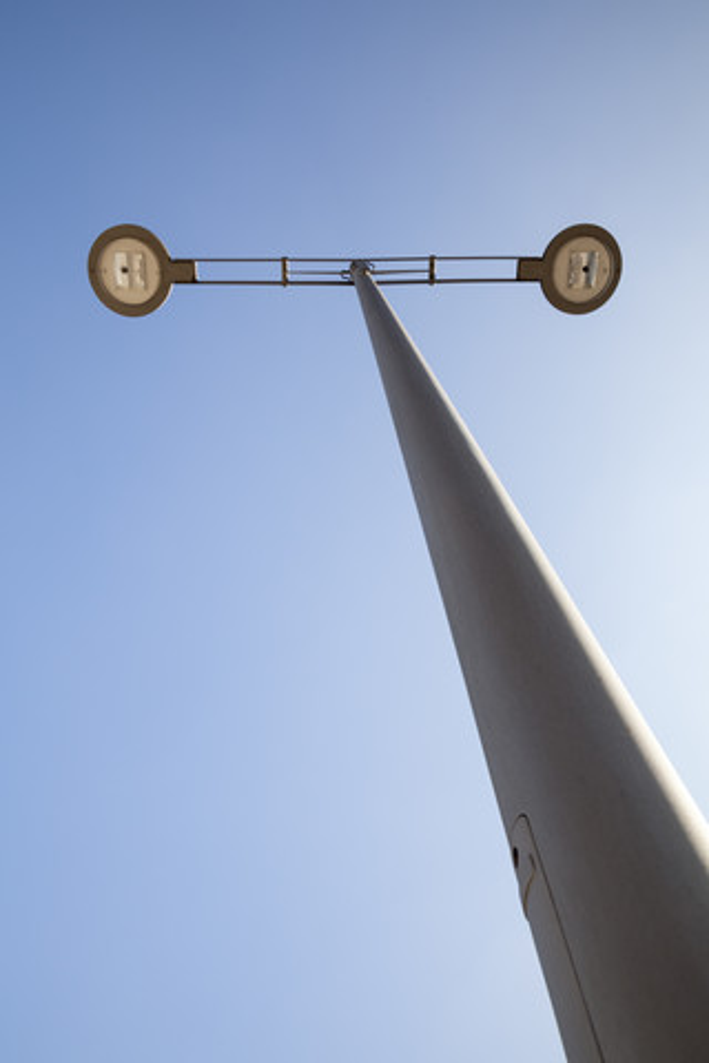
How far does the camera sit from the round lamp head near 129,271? Around 4.83 metres.
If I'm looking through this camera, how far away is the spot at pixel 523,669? Around 2.20 metres.
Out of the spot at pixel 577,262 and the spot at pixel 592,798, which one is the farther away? The spot at pixel 577,262.
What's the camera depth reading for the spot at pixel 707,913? Around 1.83 metres.
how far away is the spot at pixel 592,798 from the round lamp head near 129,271 Around 3.90 metres.
